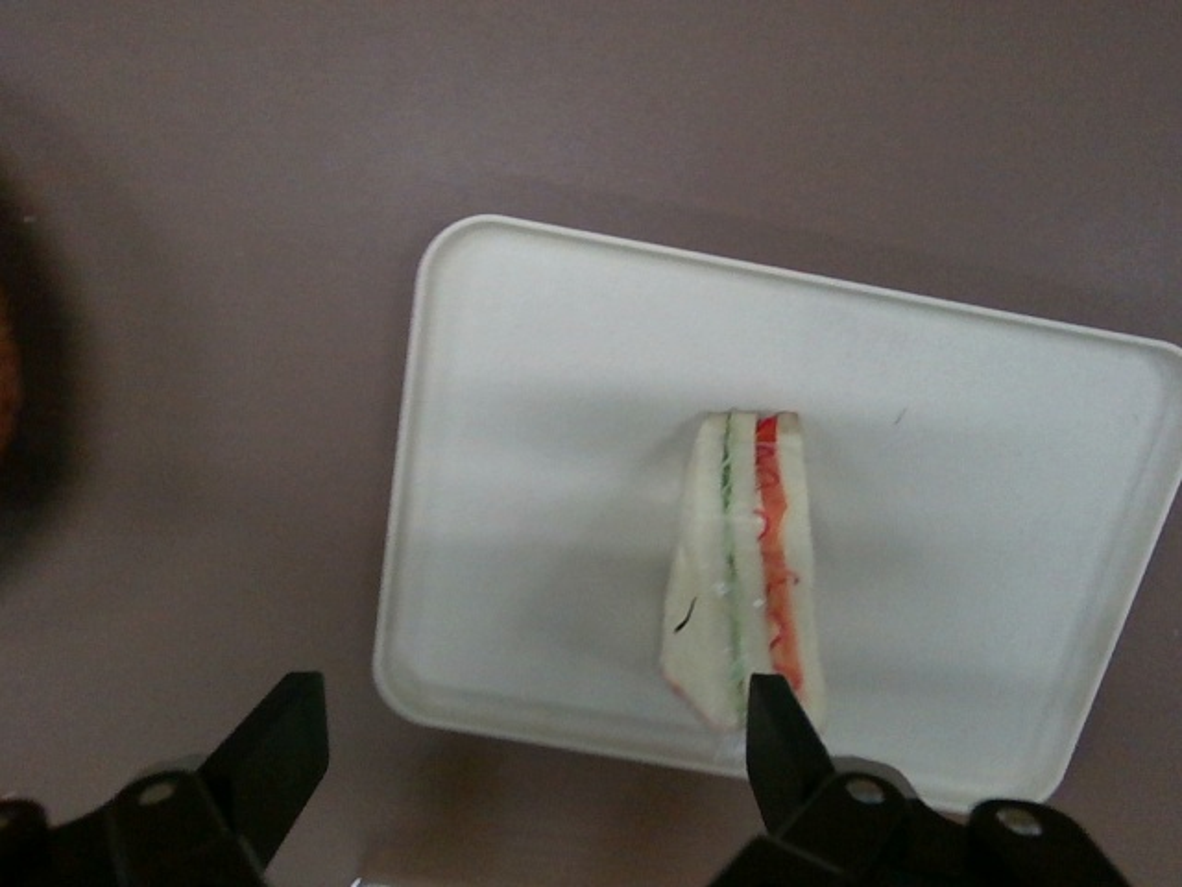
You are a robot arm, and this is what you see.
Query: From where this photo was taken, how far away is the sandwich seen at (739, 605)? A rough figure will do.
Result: 33 centimetres
